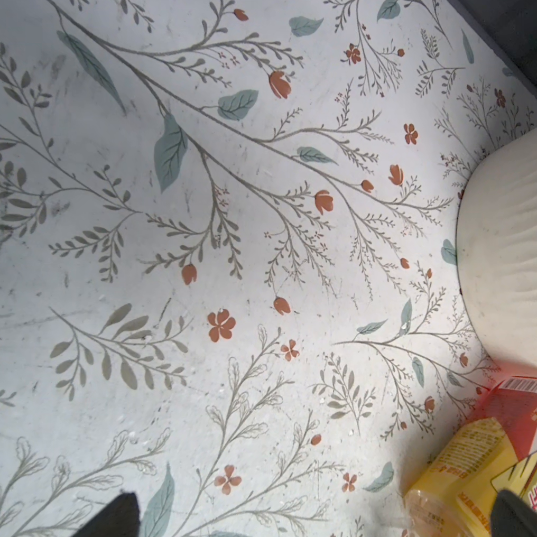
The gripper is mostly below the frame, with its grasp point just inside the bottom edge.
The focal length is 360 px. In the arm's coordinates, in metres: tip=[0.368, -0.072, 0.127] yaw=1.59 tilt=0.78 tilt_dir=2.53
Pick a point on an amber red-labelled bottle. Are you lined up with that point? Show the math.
Amber red-labelled bottle: pixel (491, 460)
Where the gripper would land, going straight down: (203, 438)
Error right in the picture ~ 0.175 m
Error up in the picture ~ -0.022 m
Picture right, in the arm's axes = (cos(yaw), sin(yaw)) = (cos(1.59), sin(1.59)) = (-0.019, 1.000)
Picture up, in the arm's axes = (-sin(yaw), cos(yaw)) = (-1.000, -0.019)
Move = error right * picture right + error up * picture up = 0.175 * (-0.019, 1.000) + (-0.022) * (-1.000, -0.019) = (0.019, 0.175) m
Target = tip + move = (0.368, -0.072) + (0.019, 0.175) = (0.387, 0.103) m
Distance to move = sqrt(0.019**2 + 0.175**2) = 0.176 m
Lined up (within 0.02 m)? 0.176 >= 0.02, so no
